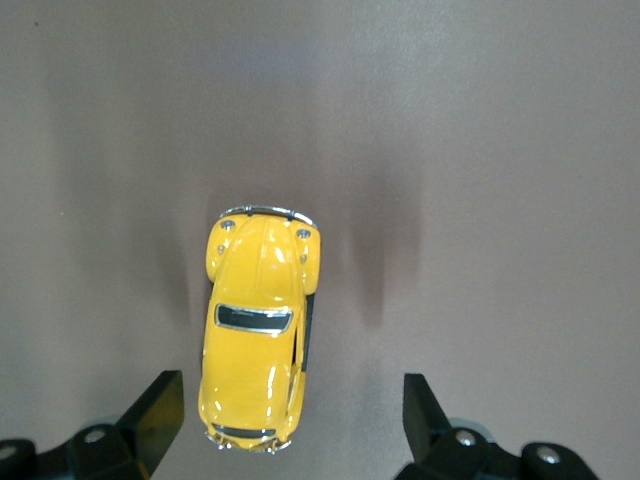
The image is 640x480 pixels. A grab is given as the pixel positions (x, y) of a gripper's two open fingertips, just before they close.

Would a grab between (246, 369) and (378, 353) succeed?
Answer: No

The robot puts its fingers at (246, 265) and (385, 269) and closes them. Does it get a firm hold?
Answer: No

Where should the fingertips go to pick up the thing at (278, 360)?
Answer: [[190, 320], [329, 335]]

